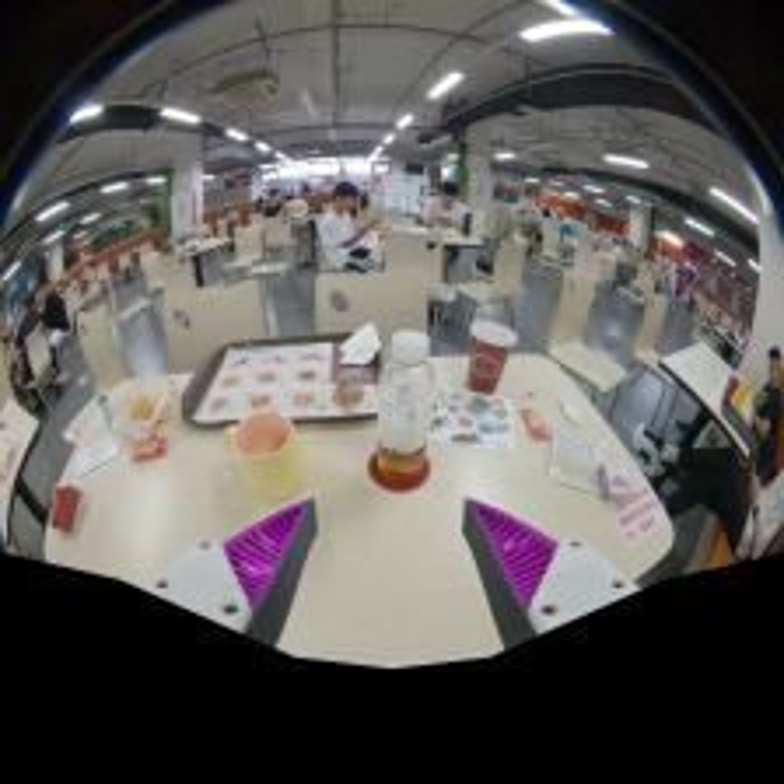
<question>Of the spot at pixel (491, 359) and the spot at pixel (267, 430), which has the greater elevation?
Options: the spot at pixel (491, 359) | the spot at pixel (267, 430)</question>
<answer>the spot at pixel (491, 359)</answer>
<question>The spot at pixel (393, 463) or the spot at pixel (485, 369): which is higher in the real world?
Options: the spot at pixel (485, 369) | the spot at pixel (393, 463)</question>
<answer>the spot at pixel (485, 369)</answer>
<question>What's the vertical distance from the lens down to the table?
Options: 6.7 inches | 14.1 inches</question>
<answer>14.1 inches</answer>
